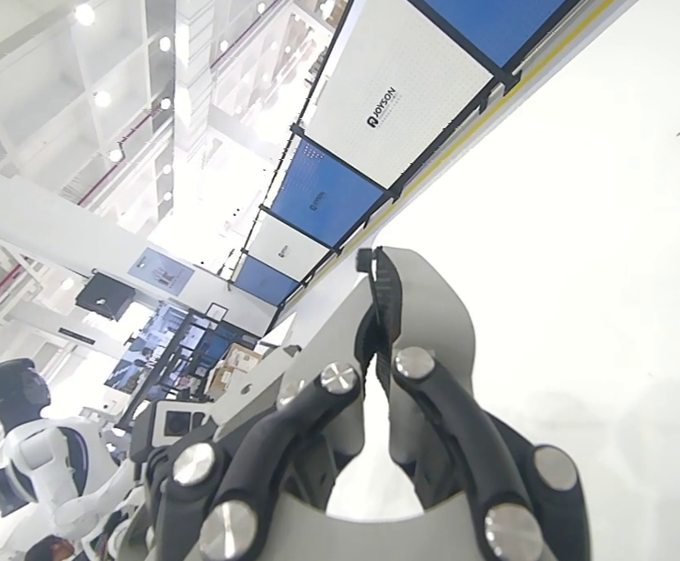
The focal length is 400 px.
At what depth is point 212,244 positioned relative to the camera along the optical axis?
6.592 metres

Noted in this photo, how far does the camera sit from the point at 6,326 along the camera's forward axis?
609.2cm

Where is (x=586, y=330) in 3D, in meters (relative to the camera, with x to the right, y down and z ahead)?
(0.145, 0.028, 0.197)

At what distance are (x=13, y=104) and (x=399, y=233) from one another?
21.635 ft

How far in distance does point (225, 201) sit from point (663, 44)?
6.976m

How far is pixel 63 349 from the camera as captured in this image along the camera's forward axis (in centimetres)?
619.5

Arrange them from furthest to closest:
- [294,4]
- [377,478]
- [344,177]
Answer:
1. [294,4]
2. [344,177]
3. [377,478]

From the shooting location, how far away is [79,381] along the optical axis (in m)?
5.603

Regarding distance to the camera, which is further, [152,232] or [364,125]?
[152,232]

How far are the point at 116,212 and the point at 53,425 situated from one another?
6.161 m

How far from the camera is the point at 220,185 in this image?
22.335ft

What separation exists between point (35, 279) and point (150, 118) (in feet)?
10.310

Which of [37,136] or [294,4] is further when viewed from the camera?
[294,4]

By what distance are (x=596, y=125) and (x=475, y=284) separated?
16.1 centimetres

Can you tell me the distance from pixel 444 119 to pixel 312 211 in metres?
1.686

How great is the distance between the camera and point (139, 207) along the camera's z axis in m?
6.759

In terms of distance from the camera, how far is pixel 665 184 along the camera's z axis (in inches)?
7.62

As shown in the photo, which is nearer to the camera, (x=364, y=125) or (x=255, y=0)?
(x=364, y=125)

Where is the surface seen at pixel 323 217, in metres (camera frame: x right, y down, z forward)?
(-0.101, -0.647, 3.810)

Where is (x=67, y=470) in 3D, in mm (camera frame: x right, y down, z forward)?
(-841, 598, 1270)

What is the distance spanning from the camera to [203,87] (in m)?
6.696

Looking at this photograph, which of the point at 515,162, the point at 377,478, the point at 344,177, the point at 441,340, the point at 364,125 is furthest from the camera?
the point at 344,177

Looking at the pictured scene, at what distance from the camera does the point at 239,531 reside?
0.066 m
